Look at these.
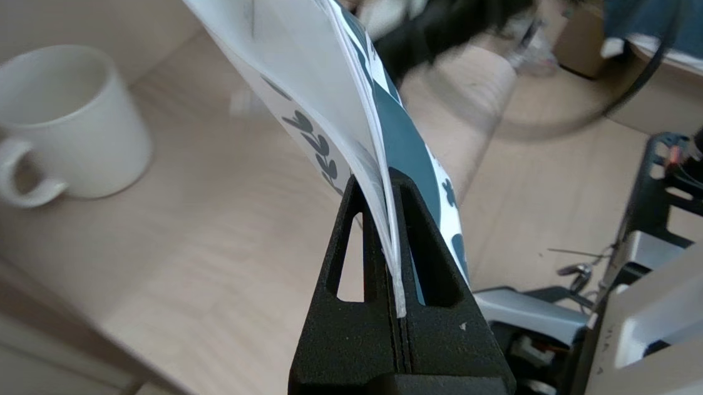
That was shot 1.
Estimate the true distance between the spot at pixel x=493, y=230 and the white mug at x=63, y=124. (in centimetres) 111.9 cm
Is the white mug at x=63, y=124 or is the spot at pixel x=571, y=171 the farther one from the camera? the spot at pixel x=571, y=171
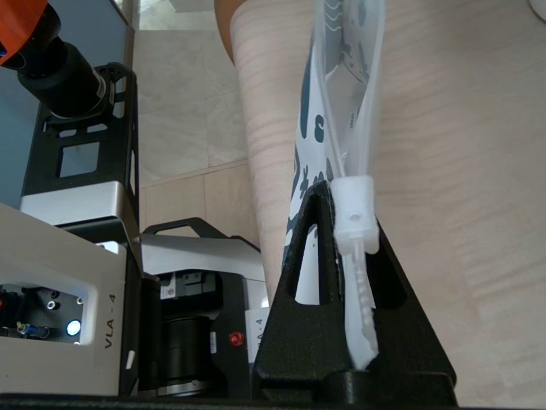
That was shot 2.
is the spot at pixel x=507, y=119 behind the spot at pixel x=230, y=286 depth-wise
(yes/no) no
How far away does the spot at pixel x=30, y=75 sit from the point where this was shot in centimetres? 50.2 cm
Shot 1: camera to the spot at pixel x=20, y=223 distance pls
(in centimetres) 34.0 cm
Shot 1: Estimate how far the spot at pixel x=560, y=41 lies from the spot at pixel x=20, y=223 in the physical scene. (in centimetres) 172.3 cm
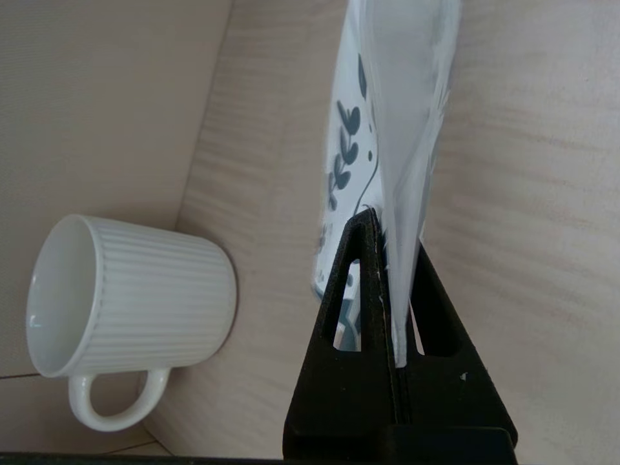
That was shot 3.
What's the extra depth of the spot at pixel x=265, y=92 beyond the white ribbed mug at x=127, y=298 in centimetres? 6.3 cm
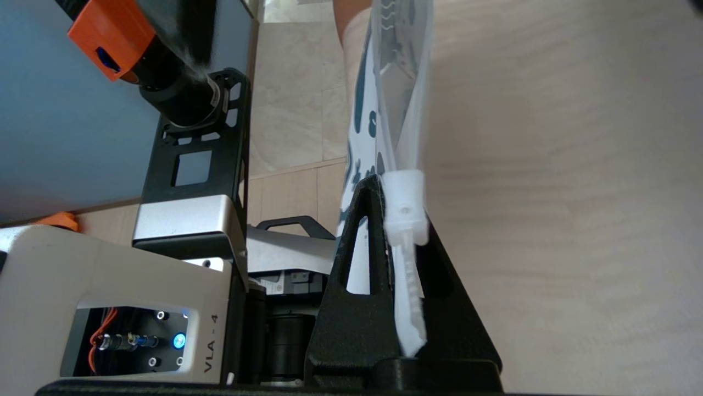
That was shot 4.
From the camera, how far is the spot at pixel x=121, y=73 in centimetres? 40.1 cm
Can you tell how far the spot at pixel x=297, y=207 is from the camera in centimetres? 121.1 cm
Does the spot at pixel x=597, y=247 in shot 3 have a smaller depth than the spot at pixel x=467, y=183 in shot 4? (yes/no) yes
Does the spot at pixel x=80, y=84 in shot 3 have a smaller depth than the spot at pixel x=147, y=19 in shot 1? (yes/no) yes
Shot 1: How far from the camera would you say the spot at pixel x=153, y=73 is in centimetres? 44.3 cm
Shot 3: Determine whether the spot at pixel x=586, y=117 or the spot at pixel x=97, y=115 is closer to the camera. the spot at pixel x=586, y=117
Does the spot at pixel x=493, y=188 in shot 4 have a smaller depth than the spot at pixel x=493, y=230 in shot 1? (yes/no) yes
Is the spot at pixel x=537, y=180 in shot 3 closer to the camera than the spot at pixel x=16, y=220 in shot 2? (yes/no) yes
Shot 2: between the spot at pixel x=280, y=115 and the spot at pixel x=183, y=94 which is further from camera the spot at pixel x=183, y=94
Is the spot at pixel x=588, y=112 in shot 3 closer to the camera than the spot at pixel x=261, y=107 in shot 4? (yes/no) yes
